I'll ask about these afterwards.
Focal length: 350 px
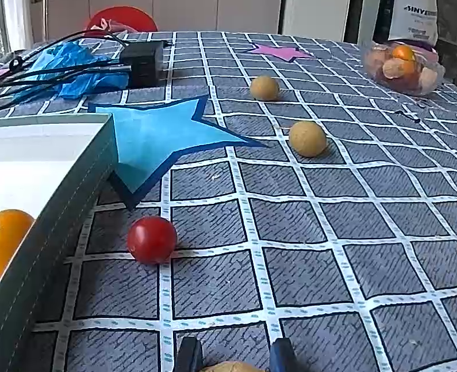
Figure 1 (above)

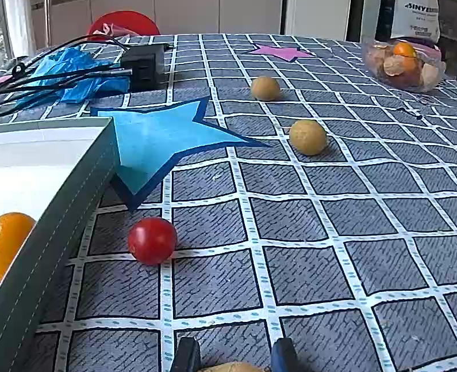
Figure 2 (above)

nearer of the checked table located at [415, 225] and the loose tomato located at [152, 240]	the loose tomato
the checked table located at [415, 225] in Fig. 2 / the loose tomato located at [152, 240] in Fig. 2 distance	14.6 centimetres
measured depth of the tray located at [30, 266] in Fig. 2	12.3 centimetres
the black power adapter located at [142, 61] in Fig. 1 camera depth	33.9 centimetres
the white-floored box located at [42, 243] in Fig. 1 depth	13.2 centimetres
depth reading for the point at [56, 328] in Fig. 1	12.4 centimetres
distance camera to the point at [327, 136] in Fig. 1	27.0 centimetres
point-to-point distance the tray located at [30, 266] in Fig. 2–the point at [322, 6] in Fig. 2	161.9 centimetres
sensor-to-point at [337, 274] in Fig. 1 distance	15.6 centimetres
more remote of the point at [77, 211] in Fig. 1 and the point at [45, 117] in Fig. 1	the point at [45, 117] in Fig. 1
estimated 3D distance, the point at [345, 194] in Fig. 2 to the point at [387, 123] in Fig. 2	14.7 centimetres
